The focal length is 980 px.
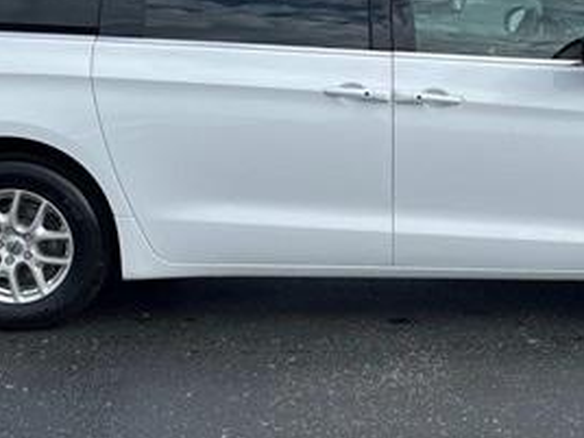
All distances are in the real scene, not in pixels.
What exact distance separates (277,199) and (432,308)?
1.02 meters

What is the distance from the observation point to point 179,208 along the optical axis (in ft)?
14.2

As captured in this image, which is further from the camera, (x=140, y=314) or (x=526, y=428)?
(x=140, y=314)

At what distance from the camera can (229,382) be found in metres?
4.01

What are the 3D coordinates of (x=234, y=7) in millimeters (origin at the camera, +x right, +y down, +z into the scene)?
(-248, -915, 4250)

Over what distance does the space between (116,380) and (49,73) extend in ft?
4.33

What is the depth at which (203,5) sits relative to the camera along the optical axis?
427 cm

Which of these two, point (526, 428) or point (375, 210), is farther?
point (375, 210)

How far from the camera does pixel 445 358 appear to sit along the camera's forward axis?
13.6 ft

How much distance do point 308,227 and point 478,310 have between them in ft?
3.32

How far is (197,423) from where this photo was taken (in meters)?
3.68

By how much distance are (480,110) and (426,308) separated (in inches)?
44.6

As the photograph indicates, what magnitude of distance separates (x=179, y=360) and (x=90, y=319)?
692 millimetres

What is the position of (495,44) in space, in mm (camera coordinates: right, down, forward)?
(872, -746, 4129)

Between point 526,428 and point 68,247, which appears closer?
point 526,428

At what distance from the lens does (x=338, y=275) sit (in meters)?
4.38

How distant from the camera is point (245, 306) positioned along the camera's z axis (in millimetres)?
4865

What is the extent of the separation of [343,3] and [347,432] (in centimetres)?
181

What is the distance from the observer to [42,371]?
4181 millimetres

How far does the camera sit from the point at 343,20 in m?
4.19

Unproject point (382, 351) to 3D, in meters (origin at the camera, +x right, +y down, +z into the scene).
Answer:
(0.39, 0.57, 4.26)
